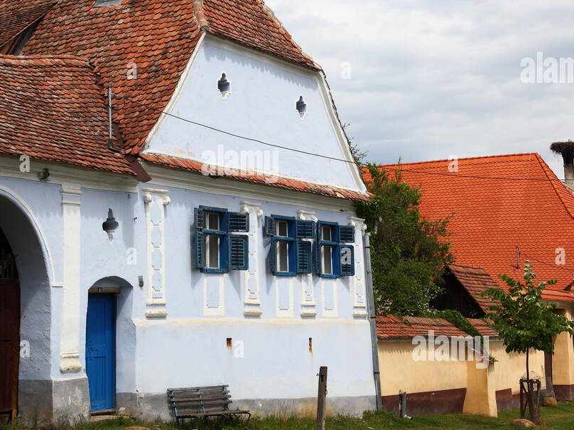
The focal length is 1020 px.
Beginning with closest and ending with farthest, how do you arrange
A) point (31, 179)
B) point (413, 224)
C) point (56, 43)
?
point (31, 179) < point (56, 43) < point (413, 224)

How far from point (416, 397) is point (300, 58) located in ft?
27.3

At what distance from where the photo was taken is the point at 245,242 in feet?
64.1

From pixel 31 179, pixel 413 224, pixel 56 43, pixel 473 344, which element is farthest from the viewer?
pixel 413 224

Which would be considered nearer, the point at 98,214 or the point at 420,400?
the point at 98,214

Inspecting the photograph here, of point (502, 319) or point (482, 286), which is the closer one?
point (502, 319)

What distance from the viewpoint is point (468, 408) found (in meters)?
25.2

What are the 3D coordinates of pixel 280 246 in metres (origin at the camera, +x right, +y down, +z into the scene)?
(-0.14, 0.65, 20.98)

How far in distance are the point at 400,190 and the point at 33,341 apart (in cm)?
1840

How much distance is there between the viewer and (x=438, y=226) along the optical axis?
113ft

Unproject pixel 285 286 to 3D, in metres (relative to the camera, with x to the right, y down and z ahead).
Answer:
(-0.02, 1.45, 20.77)

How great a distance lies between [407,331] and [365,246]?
222cm

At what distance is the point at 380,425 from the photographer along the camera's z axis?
68.9ft

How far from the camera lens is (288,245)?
69.4 ft

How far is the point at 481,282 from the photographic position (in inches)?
1179

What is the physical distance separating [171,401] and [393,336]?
7209 millimetres

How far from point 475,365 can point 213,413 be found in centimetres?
961

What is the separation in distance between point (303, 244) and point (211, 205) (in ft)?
9.69

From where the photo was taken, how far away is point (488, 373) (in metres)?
24.9

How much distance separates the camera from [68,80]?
18.2m

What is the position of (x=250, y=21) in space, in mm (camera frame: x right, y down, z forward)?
(-765, -4042, 21108)

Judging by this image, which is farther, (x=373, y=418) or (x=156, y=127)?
(x=373, y=418)

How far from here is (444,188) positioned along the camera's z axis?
39656mm
